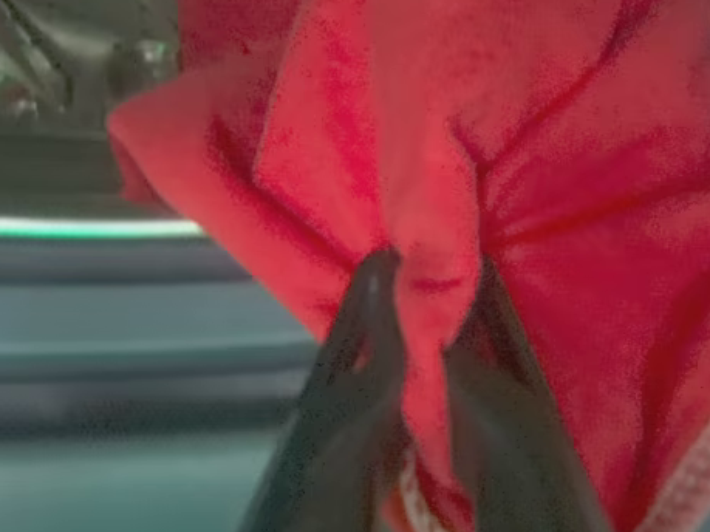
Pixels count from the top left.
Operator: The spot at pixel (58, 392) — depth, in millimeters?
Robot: 128 millimeters
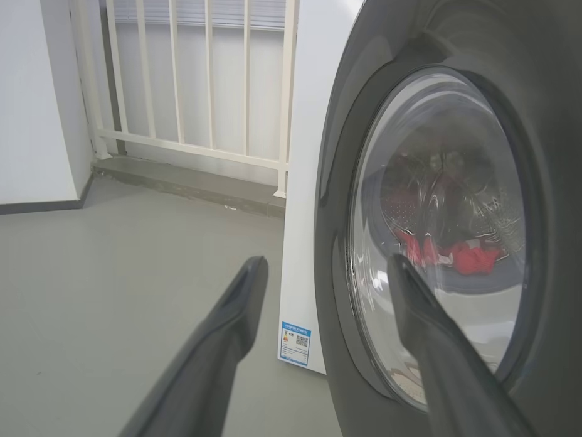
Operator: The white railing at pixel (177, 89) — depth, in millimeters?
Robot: 1402 millimeters
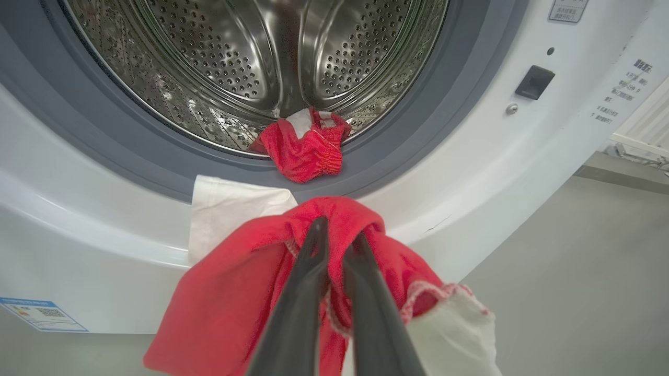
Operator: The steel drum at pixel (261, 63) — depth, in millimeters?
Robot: 484 millimeters
